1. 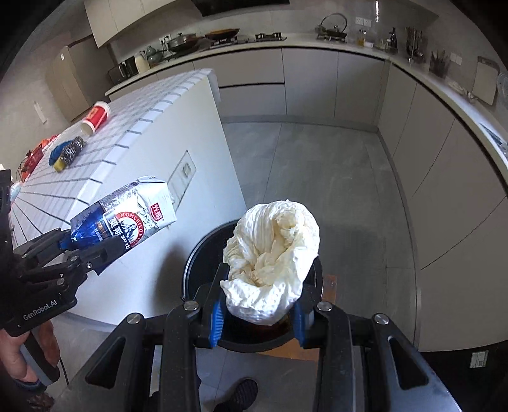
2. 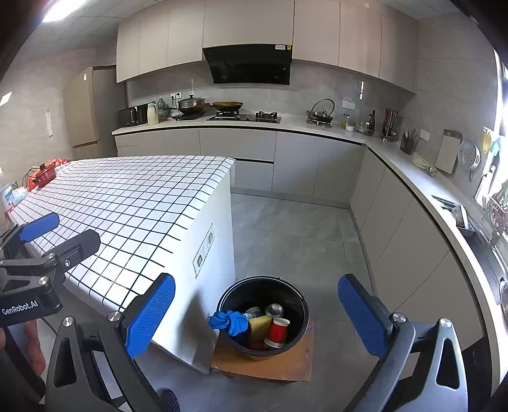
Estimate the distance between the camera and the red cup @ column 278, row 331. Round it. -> 48 cm
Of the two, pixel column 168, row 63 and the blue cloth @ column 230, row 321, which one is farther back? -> pixel column 168, row 63
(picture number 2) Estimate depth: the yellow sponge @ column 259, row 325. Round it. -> 50 cm
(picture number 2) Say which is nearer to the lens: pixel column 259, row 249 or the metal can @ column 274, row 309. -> the metal can @ column 274, row 309
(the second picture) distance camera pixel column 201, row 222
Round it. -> 54 cm
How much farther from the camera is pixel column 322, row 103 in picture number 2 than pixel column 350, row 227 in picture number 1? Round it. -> 75 cm
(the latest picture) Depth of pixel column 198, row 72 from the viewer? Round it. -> 178 cm
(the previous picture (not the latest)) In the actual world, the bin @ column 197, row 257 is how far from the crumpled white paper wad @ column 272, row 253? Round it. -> 27 cm
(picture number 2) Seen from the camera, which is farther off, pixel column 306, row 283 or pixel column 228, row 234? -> pixel column 306, row 283
